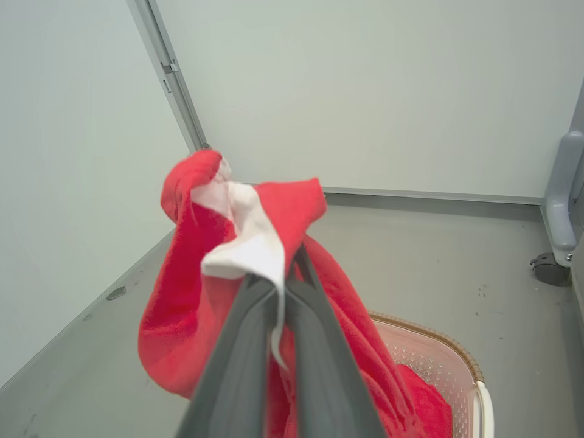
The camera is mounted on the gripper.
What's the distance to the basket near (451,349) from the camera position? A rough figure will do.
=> I'd say 40 cm.
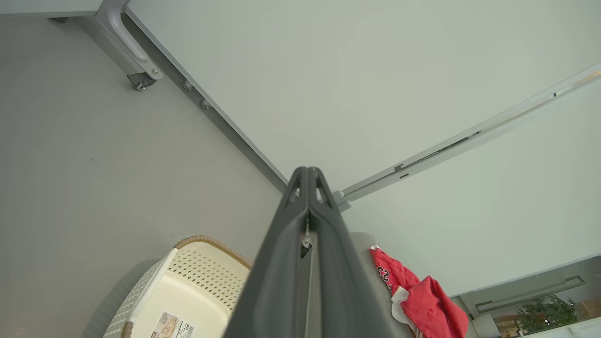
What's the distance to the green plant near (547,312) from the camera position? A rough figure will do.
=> I'd say 354 cm.
